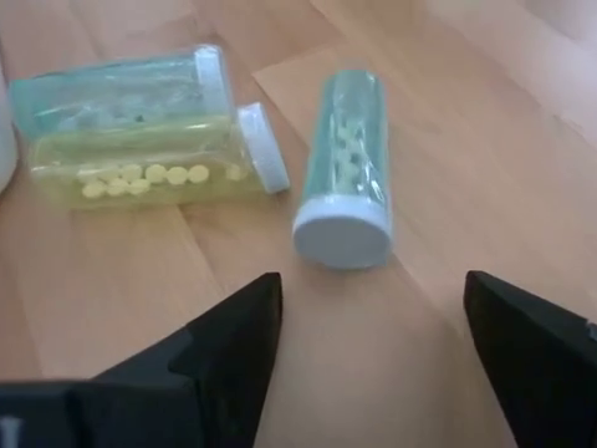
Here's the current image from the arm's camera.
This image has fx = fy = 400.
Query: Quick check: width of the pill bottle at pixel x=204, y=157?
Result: 23 mm.
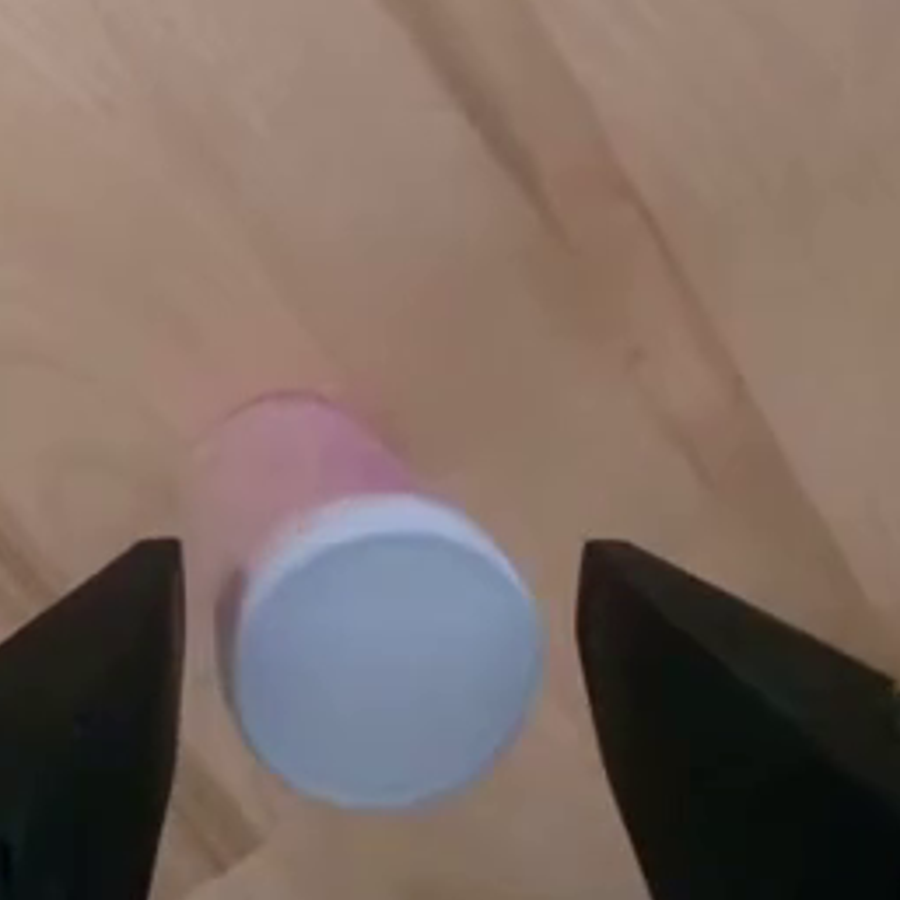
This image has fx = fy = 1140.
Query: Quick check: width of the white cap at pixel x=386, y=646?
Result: 27 mm.
